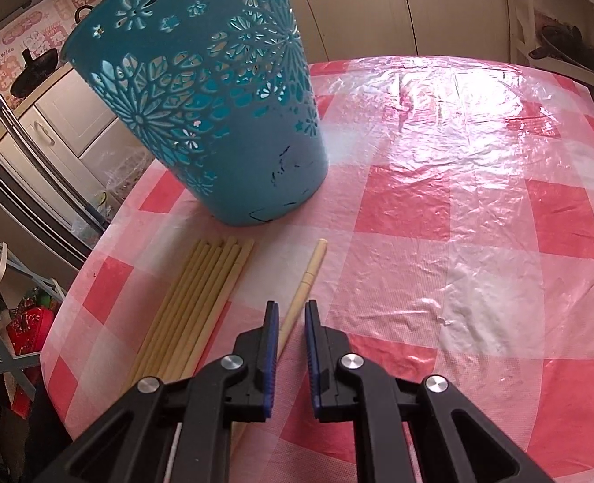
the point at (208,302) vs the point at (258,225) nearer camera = point at (208,302)
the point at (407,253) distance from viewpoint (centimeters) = 13
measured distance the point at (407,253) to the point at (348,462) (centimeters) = 10
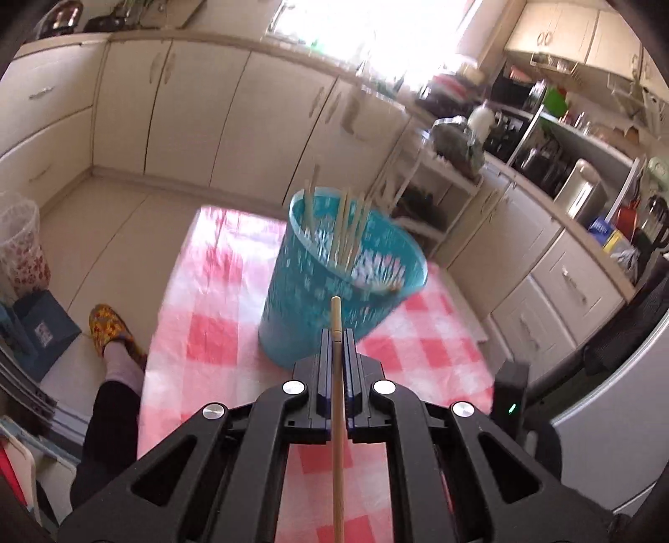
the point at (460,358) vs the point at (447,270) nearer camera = point at (460,358)
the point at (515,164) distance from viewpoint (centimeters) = 98
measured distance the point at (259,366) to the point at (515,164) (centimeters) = 140
